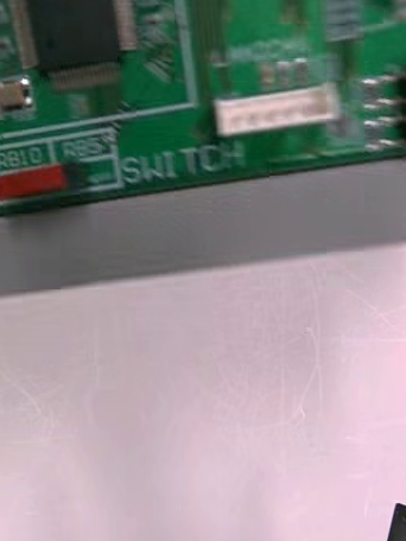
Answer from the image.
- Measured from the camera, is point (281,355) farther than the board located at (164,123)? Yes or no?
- Yes.
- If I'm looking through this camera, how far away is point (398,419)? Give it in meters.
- 0.196 meters.
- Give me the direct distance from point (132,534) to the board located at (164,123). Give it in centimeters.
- 21.0 centimeters.
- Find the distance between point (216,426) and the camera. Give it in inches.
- 7.8 inches.
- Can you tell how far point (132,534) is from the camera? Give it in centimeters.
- 20.9 centimeters.
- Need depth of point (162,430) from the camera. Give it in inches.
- 7.8 inches.
